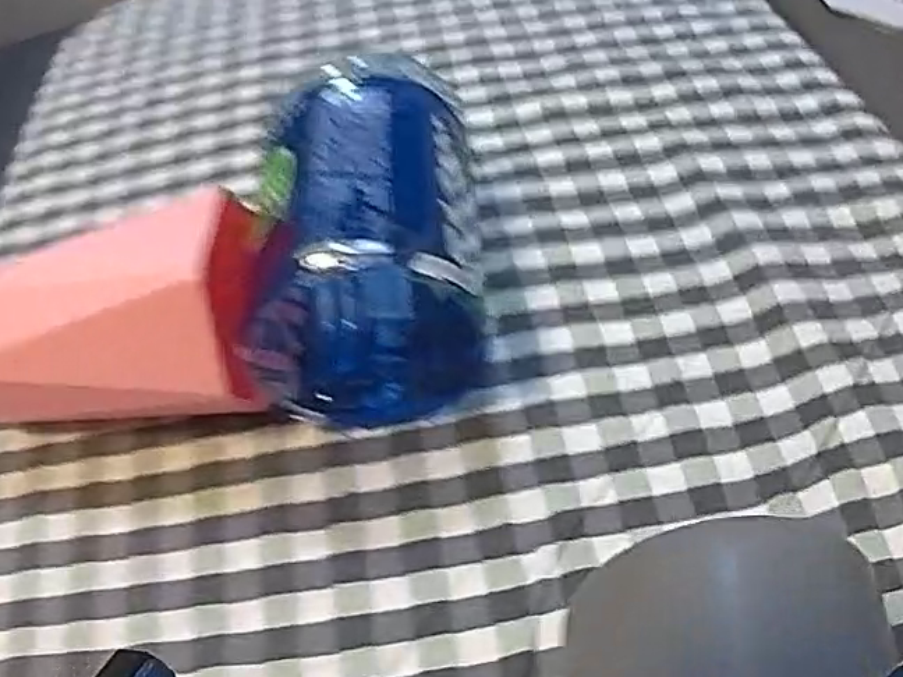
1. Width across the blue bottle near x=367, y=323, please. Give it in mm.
I'd estimate 58 mm.
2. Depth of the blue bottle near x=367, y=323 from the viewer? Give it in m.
I'd say 0.22 m.
